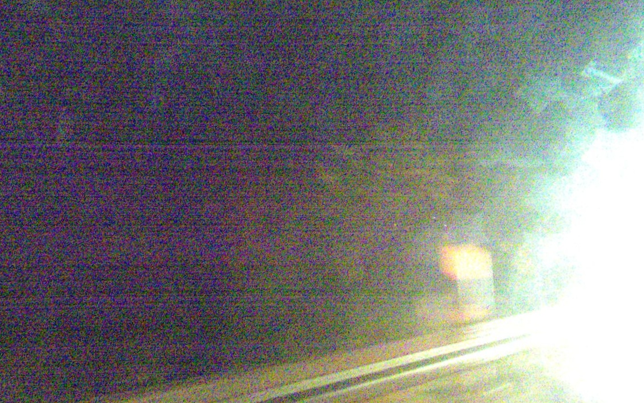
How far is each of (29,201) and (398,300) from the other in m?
5.47

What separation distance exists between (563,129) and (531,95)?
35.1 meters

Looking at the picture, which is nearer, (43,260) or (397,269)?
(43,260)

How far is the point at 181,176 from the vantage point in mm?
8604

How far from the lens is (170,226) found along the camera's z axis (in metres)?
6.93

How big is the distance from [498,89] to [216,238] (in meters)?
49.0

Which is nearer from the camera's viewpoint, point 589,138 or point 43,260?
point 43,260

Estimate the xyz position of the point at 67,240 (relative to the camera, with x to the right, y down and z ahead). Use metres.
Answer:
(-3.02, 0.45, 6.56)

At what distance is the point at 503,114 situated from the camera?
158 feet

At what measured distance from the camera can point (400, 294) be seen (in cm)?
874

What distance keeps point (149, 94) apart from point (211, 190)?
4320 centimetres

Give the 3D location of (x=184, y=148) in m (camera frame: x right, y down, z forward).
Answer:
(-1.95, -0.72, 7.96)

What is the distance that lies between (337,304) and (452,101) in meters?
47.4

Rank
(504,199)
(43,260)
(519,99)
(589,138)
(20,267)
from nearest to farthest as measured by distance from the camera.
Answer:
(20,267) < (43,260) < (504,199) < (589,138) < (519,99)

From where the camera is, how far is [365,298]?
8.15m

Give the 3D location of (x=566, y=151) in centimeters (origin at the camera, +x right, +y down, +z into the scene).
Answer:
(671, -131, 1634)

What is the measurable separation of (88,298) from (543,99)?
4746 centimetres

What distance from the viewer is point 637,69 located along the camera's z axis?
115 ft

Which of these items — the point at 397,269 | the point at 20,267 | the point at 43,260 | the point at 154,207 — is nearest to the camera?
the point at 20,267

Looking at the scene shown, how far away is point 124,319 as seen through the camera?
18768 millimetres

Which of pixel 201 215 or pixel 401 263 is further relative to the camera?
pixel 401 263

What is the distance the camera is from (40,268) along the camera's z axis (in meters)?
6.10

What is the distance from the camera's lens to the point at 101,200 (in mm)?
6745
